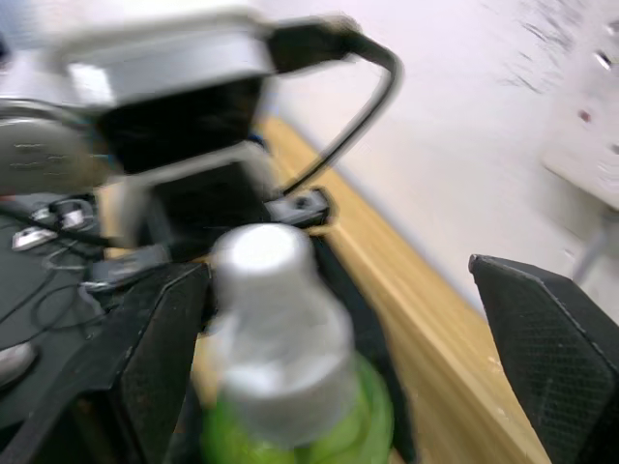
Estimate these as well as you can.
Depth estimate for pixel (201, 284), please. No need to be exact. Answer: 4 in.
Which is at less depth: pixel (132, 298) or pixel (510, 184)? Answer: Pixel (132, 298).
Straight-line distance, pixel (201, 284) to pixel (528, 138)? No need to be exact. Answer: 9 in.
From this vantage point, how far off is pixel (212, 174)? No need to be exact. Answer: 5 in.
